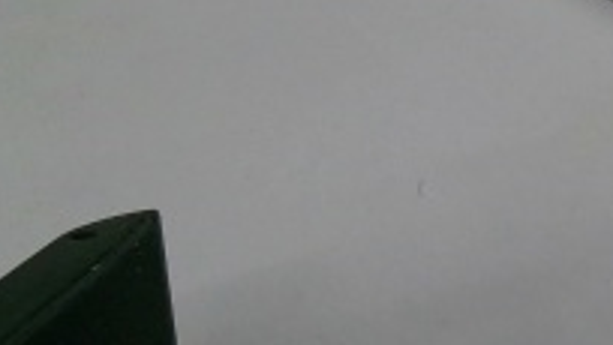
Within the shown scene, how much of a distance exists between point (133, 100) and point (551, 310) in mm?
121

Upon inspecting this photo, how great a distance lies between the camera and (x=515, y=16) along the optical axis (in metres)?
0.201

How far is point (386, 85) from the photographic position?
0.605ft

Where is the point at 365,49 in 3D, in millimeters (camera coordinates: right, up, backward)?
(18, 36, -194)

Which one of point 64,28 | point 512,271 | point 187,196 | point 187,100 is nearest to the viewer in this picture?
point 512,271

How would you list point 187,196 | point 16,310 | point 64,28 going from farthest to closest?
point 64,28 > point 187,196 > point 16,310

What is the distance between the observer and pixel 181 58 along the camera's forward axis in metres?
0.197

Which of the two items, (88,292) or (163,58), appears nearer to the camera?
(88,292)

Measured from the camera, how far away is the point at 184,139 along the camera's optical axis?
17.6 centimetres

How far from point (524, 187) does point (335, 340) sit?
6.2 cm

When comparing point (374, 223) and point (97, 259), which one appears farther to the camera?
point (374, 223)

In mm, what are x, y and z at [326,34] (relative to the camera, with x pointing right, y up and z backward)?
(7, 41, -200)

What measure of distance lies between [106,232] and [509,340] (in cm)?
8.5

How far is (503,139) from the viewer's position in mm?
168

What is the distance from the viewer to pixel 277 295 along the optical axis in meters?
0.145

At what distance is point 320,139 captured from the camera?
0.567ft

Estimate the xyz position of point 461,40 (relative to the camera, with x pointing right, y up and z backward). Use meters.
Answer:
(0.046, 0.040, -0.194)

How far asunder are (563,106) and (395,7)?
0.063 m

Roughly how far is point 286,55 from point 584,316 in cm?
11.1

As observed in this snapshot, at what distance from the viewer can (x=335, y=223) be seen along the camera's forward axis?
155mm

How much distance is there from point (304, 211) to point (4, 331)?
0.095m

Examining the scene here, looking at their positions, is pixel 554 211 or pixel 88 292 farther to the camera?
pixel 554 211

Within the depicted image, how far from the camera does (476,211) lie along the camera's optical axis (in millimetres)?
154
